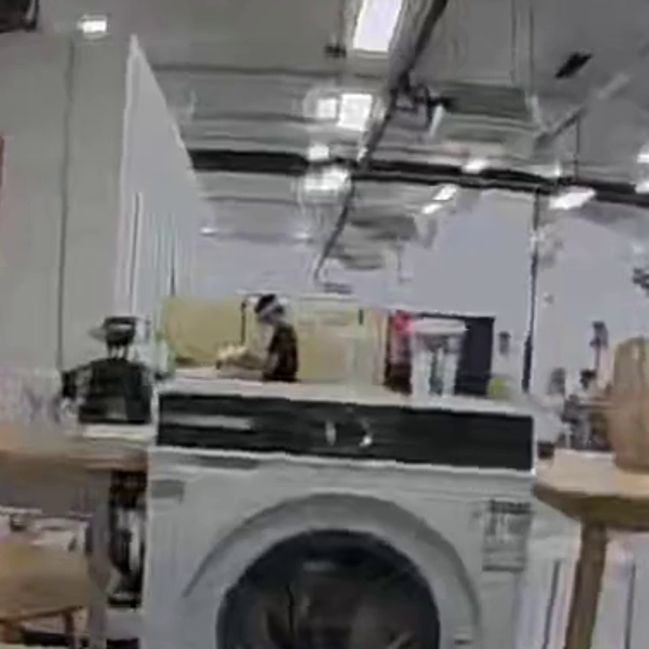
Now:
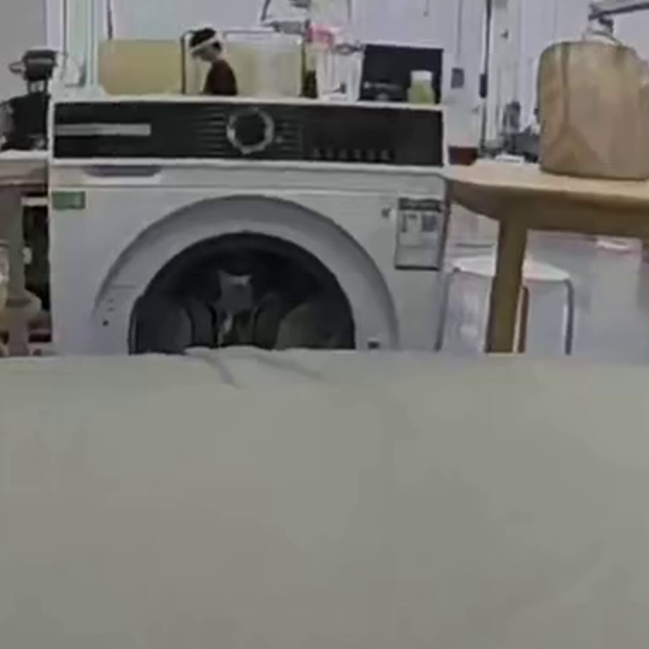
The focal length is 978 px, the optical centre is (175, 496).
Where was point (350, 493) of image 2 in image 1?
out of view
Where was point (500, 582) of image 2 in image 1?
out of view
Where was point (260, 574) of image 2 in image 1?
out of view
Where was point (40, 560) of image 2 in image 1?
out of view
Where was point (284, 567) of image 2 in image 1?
out of view
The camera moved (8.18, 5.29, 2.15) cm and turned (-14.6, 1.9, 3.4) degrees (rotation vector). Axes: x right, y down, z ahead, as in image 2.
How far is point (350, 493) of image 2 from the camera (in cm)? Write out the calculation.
Same point in image 1: out of view, so can't triangulate
Depth ≈ 65.5 cm
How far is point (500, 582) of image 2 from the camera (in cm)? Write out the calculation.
Same point in image 1: out of view, so can't triangulate
Depth ≈ 53.3 cm
